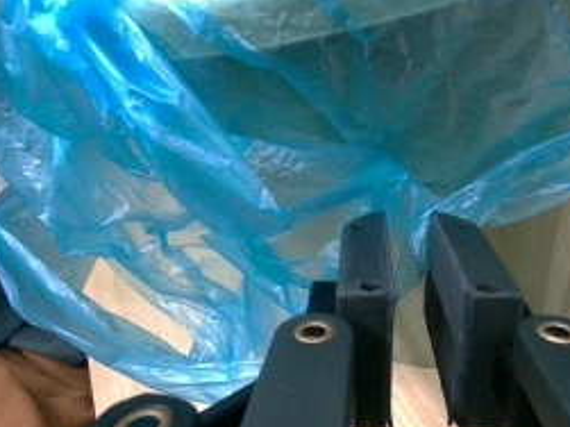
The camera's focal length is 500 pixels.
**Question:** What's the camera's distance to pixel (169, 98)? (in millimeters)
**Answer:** Roughly 83 mm from the viewpoint.

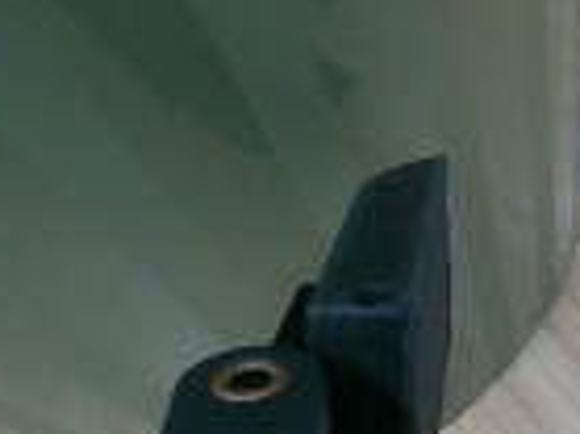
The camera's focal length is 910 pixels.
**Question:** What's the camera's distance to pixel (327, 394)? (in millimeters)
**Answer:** Roughly 71 mm from the viewpoint.

